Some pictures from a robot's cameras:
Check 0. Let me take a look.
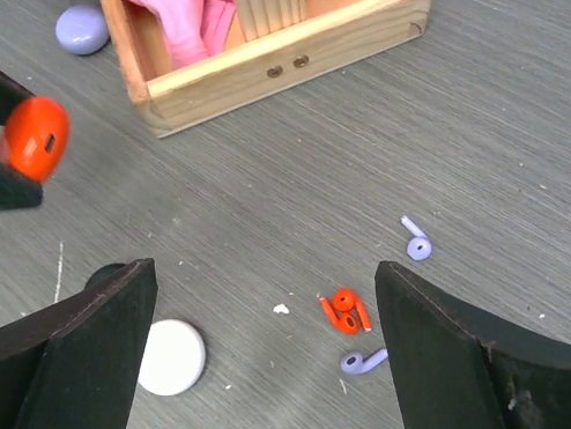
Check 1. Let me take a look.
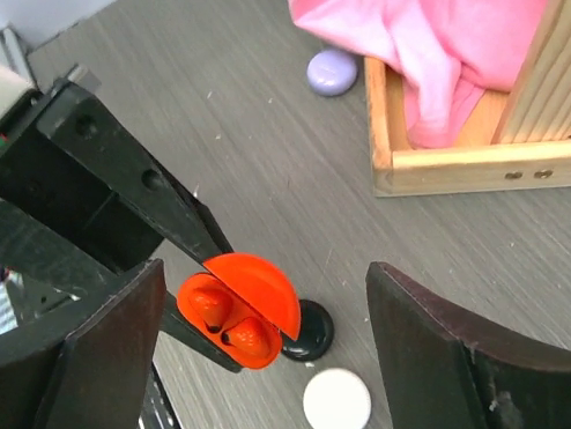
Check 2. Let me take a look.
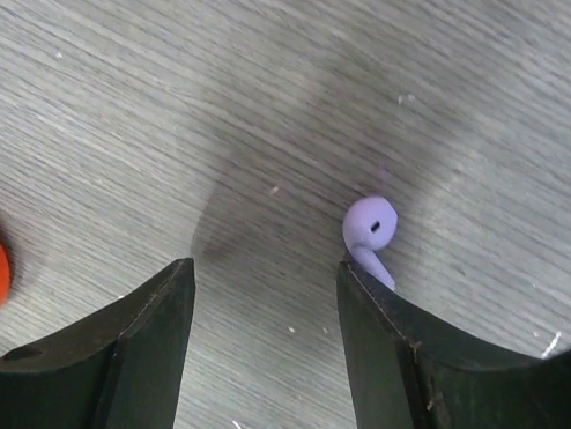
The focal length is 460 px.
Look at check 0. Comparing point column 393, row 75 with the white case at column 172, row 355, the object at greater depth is point column 393, row 75.
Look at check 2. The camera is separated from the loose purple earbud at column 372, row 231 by 14.3 centimetres.
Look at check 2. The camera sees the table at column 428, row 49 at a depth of 12.9 centimetres.
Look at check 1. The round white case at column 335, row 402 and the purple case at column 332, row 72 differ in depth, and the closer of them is the round white case.
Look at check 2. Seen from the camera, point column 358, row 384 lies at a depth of 11.2 centimetres.
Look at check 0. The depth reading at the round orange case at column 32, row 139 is 20.2 centimetres.
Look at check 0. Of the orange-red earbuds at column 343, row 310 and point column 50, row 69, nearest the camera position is the orange-red earbuds at column 343, row 310.
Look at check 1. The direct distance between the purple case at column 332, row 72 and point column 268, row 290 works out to 31.9 centimetres.
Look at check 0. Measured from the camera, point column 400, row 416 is 28.7 centimetres away.
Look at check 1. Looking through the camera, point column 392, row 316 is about 12.0 centimetres away.
